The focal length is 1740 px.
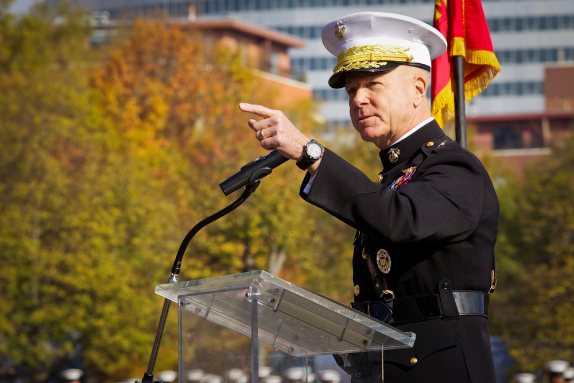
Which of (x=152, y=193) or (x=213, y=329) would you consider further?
(x=152, y=193)

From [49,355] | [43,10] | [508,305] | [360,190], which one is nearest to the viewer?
[360,190]

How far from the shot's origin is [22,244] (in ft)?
139

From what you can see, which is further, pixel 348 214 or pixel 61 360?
pixel 61 360

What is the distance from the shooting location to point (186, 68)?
2766 inches

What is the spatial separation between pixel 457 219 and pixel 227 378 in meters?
0.87

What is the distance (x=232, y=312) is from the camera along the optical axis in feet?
17.9

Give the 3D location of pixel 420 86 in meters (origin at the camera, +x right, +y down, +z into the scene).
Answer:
(0.48, -0.38, 6.27)

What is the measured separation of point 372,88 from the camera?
607cm

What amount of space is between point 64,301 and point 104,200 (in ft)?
11.1

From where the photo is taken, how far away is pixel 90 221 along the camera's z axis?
44.6m

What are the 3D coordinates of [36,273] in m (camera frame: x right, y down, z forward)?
(-6.13, 2.00, 42.72)

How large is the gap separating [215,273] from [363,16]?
43.1 m

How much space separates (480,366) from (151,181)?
44.6m

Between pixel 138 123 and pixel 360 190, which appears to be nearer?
pixel 360 190

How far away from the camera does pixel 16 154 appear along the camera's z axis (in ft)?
151

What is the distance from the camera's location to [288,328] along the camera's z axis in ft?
18.0

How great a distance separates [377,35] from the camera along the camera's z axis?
6.25 m

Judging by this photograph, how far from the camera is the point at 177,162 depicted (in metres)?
56.9

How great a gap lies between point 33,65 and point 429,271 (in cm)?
5642

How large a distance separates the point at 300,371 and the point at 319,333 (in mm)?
138

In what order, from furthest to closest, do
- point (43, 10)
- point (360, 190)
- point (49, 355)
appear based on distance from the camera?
point (43, 10)
point (49, 355)
point (360, 190)

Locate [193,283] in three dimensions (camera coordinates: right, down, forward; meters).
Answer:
(-0.29, 0.29, 5.38)
